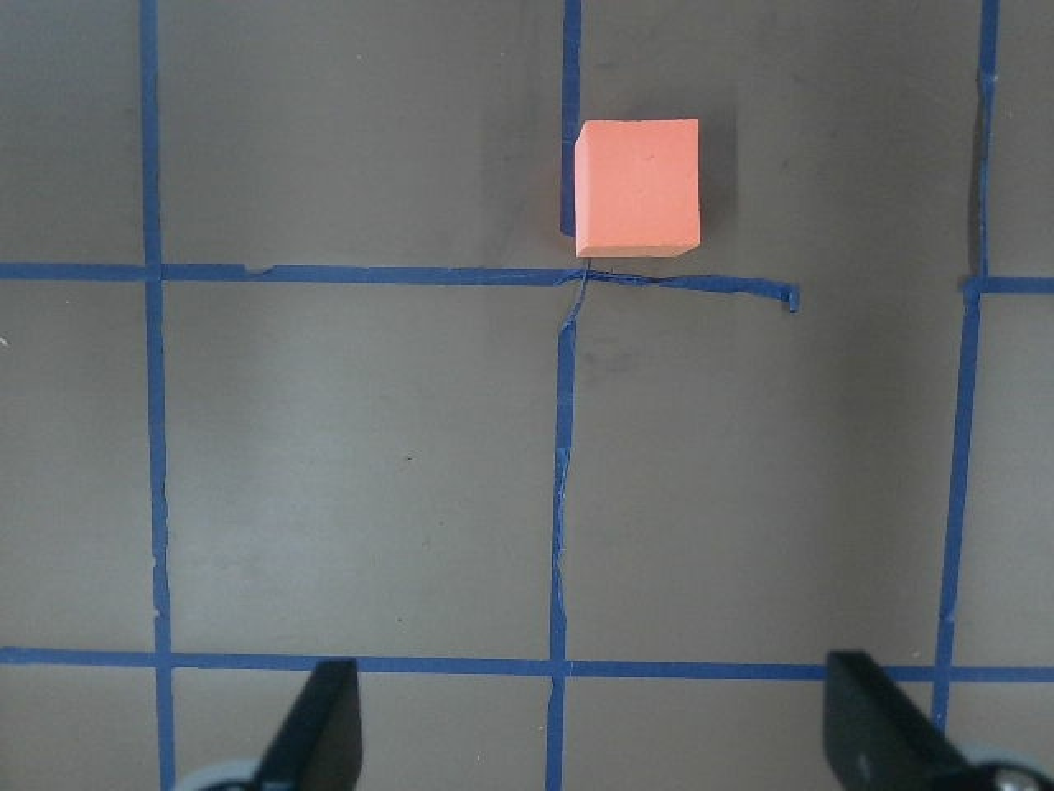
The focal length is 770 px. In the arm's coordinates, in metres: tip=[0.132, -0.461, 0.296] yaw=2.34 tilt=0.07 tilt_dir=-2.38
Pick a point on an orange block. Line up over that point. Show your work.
Orange block: pixel (634, 165)
Where the gripper would land: (555, 476)
Offset right in the picture ≈ 0.042 m
Offset up in the picture ≈ 0.165 m
Picture right, in the arm's axes = (cos(yaw), sin(yaw)) = (cos(2.34), sin(2.34)) = (-0.696, 0.718)
Picture up, in the arm's axes = (-sin(yaw), cos(yaw)) = (-0.718, -0.696)
Move = offset right × picture right + offset up × picture up = 0.042 × (-0.696, 0.718) + 0.165 × (-0.718, -0.696) = (-0.148, -0.085) m
Target = tip + move = (0.132, -0.461) + (-0.148, -0.085) = (-0.016, -0.546) m
Length of the move = √((-0.148)² + (-0.085)²) = 0.171 m
Already lined up (within 0.02 m)? 0.171 ≥ 0.02, so no
